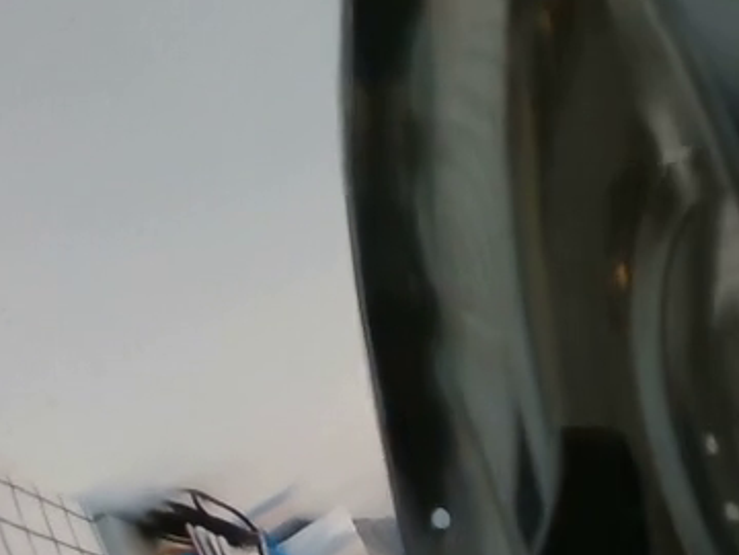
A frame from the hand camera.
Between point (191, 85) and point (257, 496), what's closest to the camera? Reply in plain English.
Looking at point (191, 85) and point (257, 496), what sits nearer the lens is point (191, 85).
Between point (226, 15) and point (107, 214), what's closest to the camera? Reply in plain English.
Looking at point (226, 15) and point (107, 214), what sits nearer the lens is point (226, 15).
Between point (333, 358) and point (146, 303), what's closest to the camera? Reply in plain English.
Looking at point (333, 358) and point (146, 303), what sits nearer the lens is point (146, 303).
